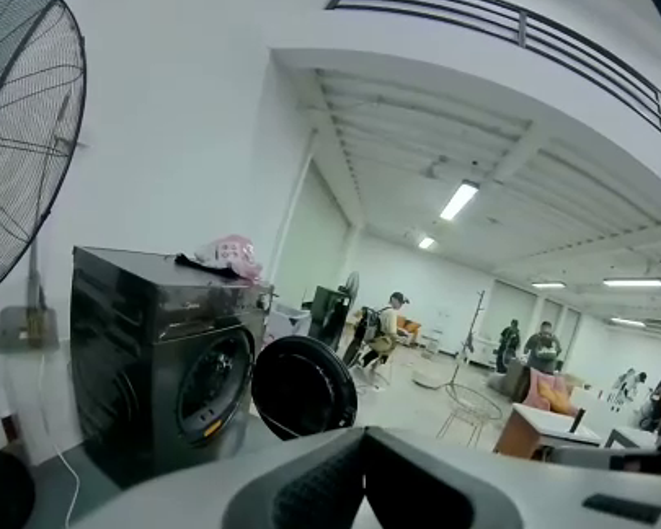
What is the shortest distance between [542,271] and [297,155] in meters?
4.674

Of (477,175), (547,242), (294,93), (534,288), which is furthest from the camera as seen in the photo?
(534,288)

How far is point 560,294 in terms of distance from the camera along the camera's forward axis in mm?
3637

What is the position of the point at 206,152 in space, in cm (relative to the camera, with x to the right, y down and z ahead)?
(-71.7, -66.1, 135.6)

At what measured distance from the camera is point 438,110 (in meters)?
1.888

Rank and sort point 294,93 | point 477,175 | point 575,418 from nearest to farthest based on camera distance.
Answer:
point 575,418 < point 294,93 < point 477,175

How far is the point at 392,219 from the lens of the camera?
477.4 centimetres

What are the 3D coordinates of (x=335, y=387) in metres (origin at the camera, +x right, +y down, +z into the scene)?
(0.011, 0.428, 0.789)

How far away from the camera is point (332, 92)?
7.170ft

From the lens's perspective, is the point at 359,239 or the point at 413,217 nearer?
the point at 413,217

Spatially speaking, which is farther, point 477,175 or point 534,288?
point 534,288

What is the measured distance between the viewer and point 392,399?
2.517 m

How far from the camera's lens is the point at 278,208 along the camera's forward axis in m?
2.396

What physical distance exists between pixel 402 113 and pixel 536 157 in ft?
4.219

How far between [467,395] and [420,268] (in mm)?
2619

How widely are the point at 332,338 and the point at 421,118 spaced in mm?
2803

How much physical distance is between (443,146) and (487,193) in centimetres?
98.0

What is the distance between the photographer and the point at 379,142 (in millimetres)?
2786

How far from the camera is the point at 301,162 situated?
2.559m

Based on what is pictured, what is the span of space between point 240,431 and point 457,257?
16.765 feet

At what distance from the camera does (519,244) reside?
369.0 centimetres

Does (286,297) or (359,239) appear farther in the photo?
(359,239)

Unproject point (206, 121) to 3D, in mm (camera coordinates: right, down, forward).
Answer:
(-694, -812, 1272)
